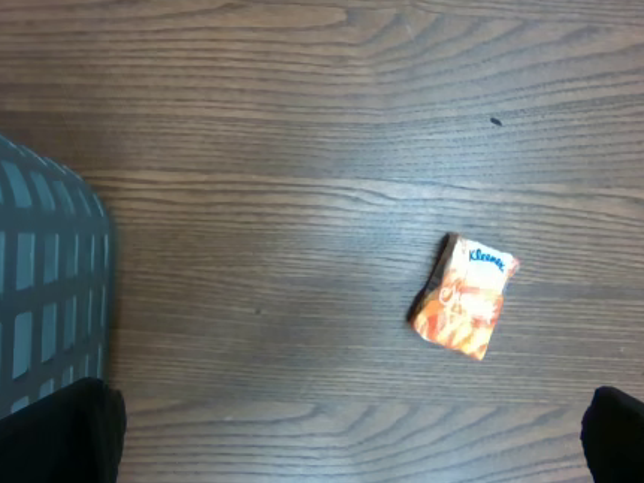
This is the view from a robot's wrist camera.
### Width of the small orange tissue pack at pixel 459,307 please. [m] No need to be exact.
about 0.05m

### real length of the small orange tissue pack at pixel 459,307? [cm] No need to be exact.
about 7cm

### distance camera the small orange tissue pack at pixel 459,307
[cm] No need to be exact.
about 32cm

